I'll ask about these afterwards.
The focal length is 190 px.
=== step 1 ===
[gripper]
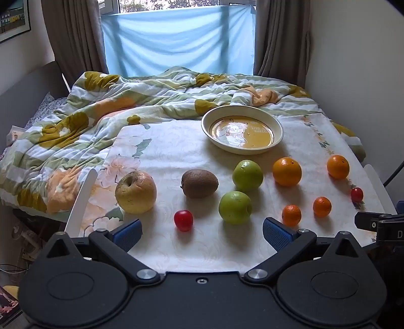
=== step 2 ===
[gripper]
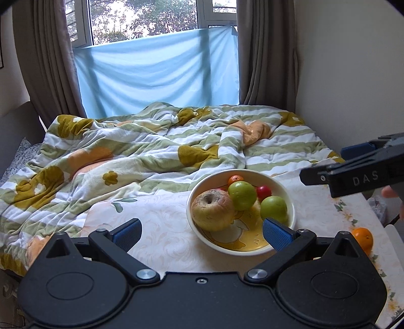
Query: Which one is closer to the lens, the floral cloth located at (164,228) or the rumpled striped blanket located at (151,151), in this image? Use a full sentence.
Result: The floral cloth located at (164,228) and the rumpled striped blanket located at (151,151) differ in depth, and the closer of them is the floral cloth.
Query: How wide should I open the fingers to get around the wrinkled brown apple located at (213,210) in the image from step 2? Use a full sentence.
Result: A grasp on the wrinkled brown apple located at (213,210) in the image from step 2 requires a jaw opening of about 0.066 meters.
